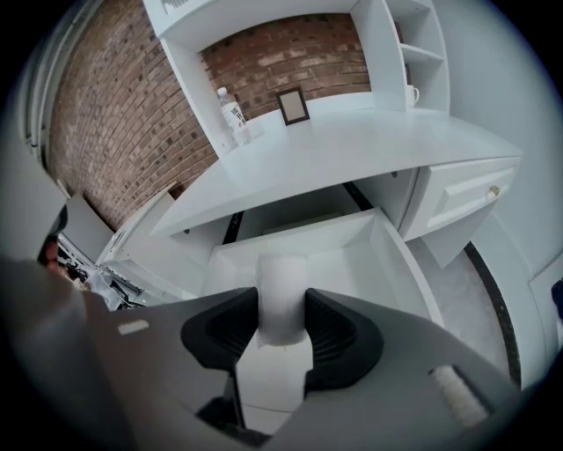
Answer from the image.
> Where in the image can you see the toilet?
no toilet in view
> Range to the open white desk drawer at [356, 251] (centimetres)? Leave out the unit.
25.2
